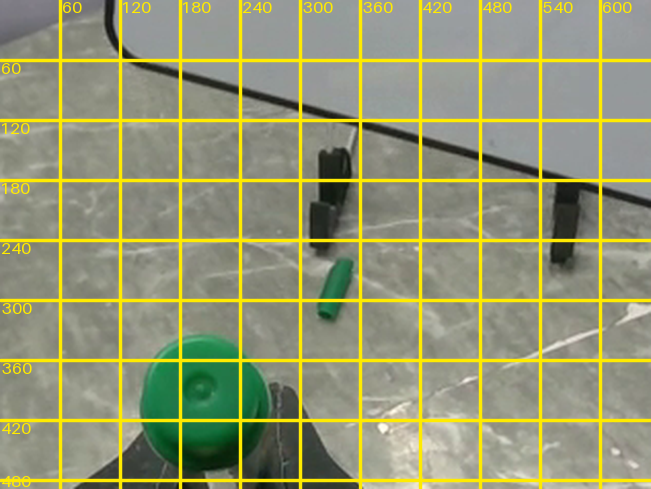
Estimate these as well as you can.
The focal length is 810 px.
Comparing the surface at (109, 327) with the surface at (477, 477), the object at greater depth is the surface at (109, 327).
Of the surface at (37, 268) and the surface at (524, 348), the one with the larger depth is the surface at (37, 268).
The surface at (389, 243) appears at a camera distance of twenty-one inches.
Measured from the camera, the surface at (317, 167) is twenty-three inches away.
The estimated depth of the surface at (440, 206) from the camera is twenty-two inches.
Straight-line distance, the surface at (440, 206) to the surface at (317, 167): four inches.
